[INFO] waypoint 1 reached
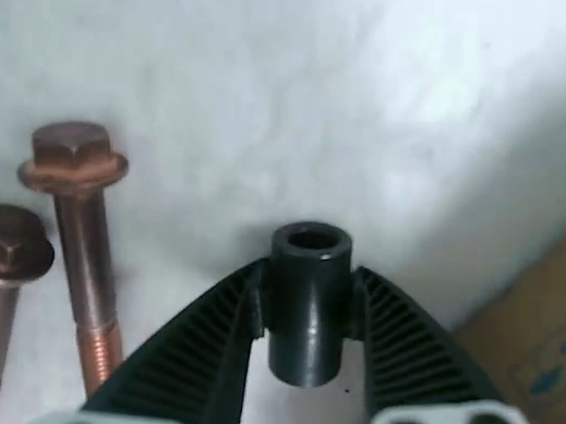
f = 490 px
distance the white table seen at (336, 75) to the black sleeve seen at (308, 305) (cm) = 5
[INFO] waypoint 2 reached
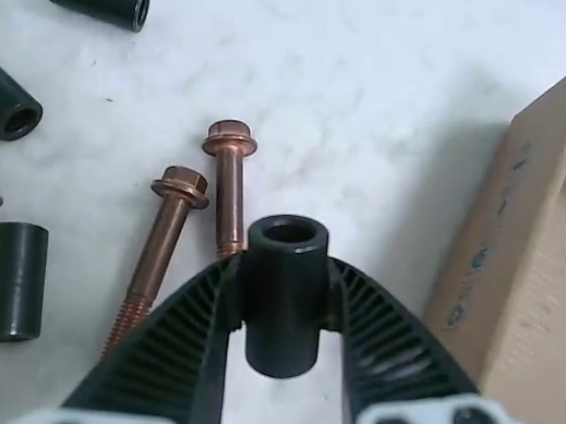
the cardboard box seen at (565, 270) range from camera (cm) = 21
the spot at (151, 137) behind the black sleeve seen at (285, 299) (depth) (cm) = 8
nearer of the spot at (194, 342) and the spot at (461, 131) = spot at (194, 342)
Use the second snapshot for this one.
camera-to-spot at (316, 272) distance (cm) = 12
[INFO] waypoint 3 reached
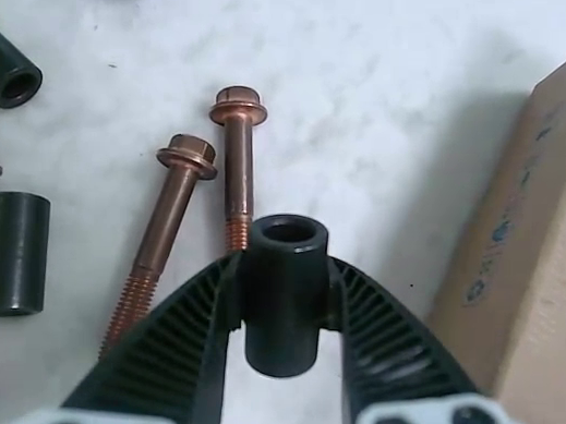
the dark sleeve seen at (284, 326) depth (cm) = 12
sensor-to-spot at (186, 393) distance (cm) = 9
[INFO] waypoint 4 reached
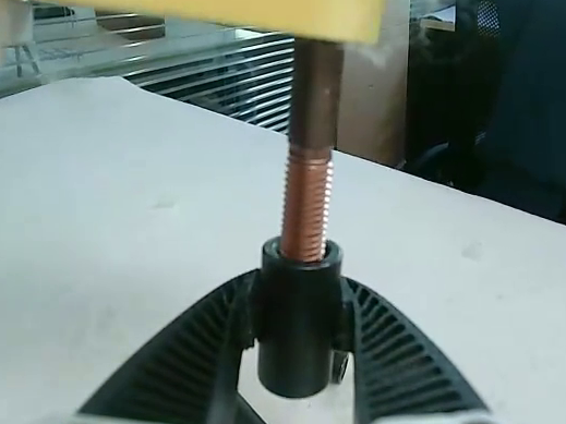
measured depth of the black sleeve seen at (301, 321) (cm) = 12
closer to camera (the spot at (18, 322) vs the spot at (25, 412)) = spot at (25, 412)
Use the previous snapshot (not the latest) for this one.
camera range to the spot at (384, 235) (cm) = 20
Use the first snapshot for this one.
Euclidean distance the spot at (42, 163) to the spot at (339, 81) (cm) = 6
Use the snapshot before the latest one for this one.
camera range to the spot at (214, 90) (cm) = 21
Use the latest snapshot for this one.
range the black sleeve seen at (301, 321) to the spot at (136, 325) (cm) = 23
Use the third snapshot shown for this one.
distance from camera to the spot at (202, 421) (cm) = 9
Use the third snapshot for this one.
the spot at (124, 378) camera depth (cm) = 9
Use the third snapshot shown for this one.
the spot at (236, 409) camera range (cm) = 18
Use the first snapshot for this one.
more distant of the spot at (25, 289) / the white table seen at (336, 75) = spot at (25, 289)
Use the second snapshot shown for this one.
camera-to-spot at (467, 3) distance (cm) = 26
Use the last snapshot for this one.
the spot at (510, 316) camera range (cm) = 34
